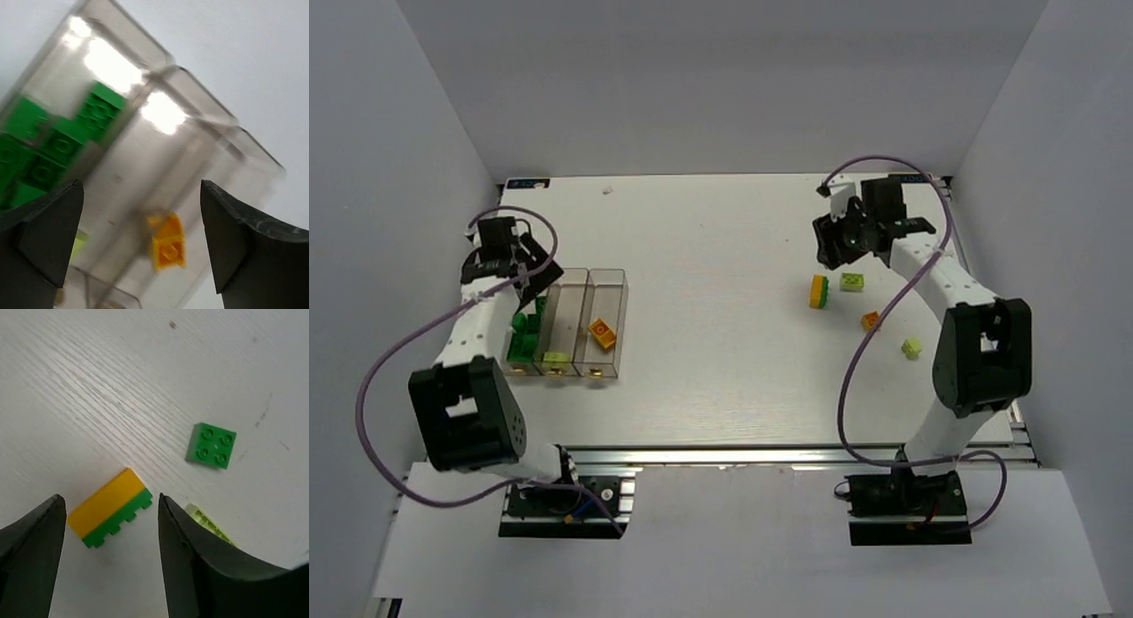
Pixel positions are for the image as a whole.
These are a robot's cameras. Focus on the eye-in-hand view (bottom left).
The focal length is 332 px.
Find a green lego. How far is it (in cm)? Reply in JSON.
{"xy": [214, 445], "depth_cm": 26.9}
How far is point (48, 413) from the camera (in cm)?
27.8
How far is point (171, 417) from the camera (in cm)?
28.5
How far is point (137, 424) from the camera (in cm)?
28.3
